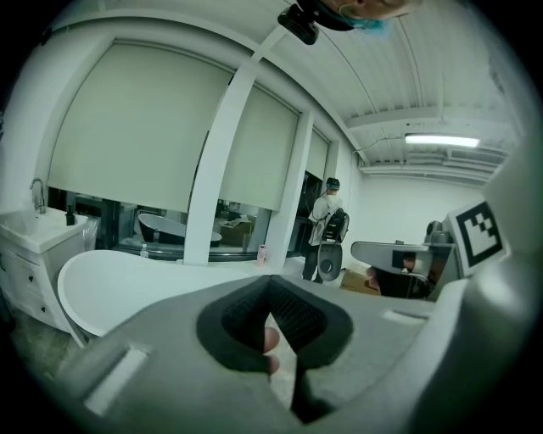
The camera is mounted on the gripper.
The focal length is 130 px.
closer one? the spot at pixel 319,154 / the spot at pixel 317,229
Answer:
the spot at pixel 317,229
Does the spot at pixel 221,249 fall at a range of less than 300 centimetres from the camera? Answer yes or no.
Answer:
yes
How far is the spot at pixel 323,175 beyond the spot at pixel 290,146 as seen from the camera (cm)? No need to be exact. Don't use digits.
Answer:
fifty-eight centimetres
